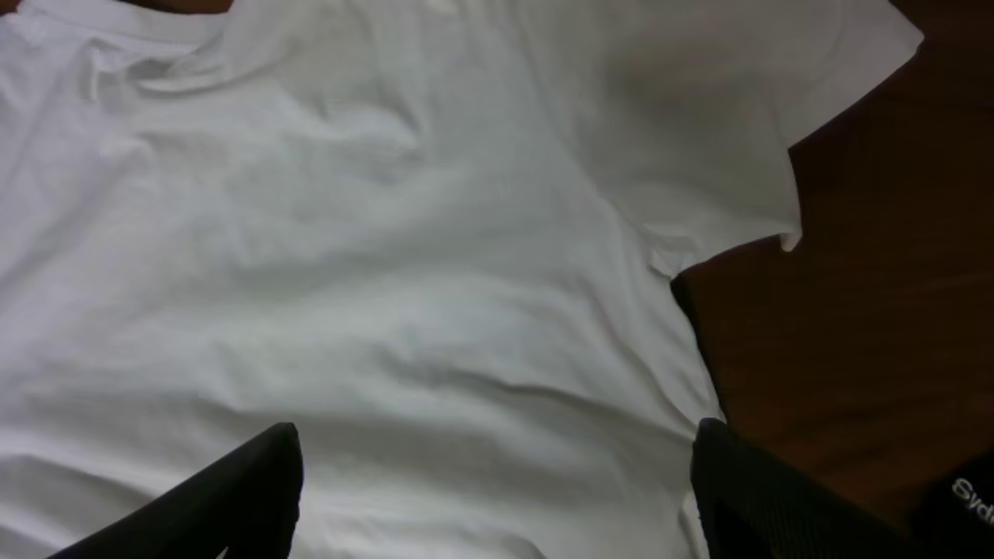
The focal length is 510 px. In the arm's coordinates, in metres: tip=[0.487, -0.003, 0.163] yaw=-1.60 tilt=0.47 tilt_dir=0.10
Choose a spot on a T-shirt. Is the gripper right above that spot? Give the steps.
T-shirt: pixel (403, 266)
Spot straight below the gripper: (513, 356)
Error right in the picture ≈ -0.059 m
Error up in the picture ≈ 0.046 m
Picture right, in the arm's axes = (cos(yaw), sin(yaw)) = (cos(-1.60), sin(-1.60)) = (-0.029, -1.000)
Picture up, in the arm's axes = (-sin(yaw), cos(yaw)) = (1.000, -0.029)
Move = error right * picture right + error up * picture up = -0.059 * (-0.029, -1.000) + 0.046 * (1.000, -0.029) = (0.048, 0.058) m
Goal = tip + move = (0.487, -0.003) + (0.048, 0.058) = (0.535, 0.055) m
Distance to move = sqrt(0.048^2 + 0.058^2) = 0.075 m
Lined up (within 0.02 m)? 0.075 >= 0.02, so no
